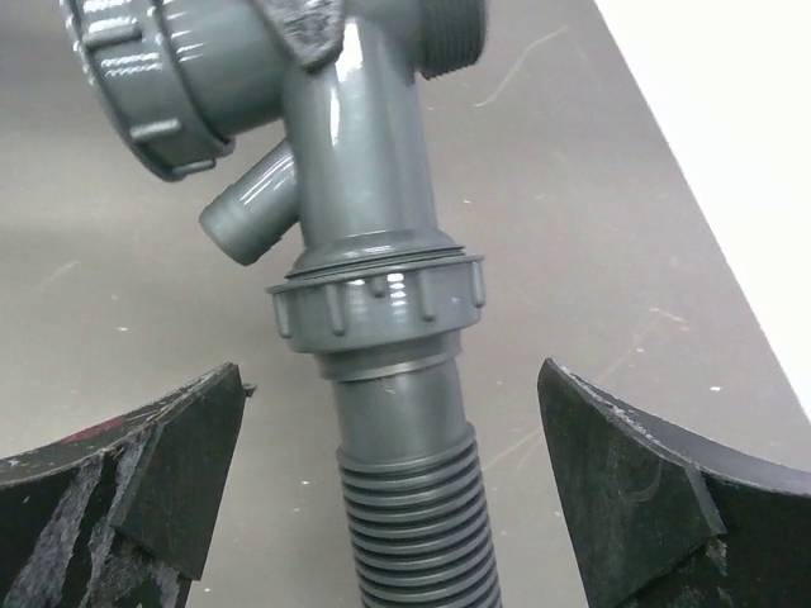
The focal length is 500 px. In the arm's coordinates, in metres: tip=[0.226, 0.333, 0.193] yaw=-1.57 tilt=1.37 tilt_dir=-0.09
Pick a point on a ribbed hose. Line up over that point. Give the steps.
Ribbed hose: pixel (418, 512)
Spot straight below the gripper: (393, 375)
Error right in the picture ≈ 0.009 m
Error up in the picture ≈ -0.038 m
Picture right, in the arm's axes = (cos(yaw), sin(yaw)) = (cos(-1.57), sin(-1.57)) = (0.001, -1.000)
Picture up, in the arm's axes = (-sin(yaw), cos(yaw)) = (1.000, 0.001)
Move = error right × picture right + error up × picture up = 0.009 × (0.001, -1.000) + (-0.038) × (1.000, 0.001) = (-0.038, -0.009) m
New position = tip + move = (0.226, 0.333) + (-0.038, -0.009) = (0.188, 0.324) m
Length of the move = √((-0.038)² + (-0.009)²) = 0.039 m
Lined up already (within 0.02 m)? 0.039 ≥ 0.02, so no
